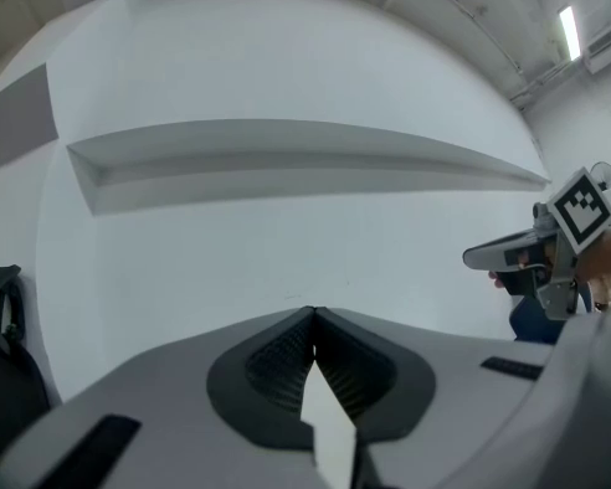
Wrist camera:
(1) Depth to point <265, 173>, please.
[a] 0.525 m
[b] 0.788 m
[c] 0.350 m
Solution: [a] 0.525 m
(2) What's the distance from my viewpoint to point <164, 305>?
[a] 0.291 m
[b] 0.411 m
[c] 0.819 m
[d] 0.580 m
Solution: [b] 0.411 m
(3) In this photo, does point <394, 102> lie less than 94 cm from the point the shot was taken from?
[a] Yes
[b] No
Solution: [a] Yes
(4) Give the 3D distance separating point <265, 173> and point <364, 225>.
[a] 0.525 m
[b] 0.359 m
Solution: [b] 0.359 m
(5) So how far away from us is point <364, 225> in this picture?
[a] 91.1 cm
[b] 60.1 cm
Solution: [b] 60.1 cm
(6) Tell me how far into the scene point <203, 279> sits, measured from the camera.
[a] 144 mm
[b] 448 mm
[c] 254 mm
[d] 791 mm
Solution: [b] 448 mm
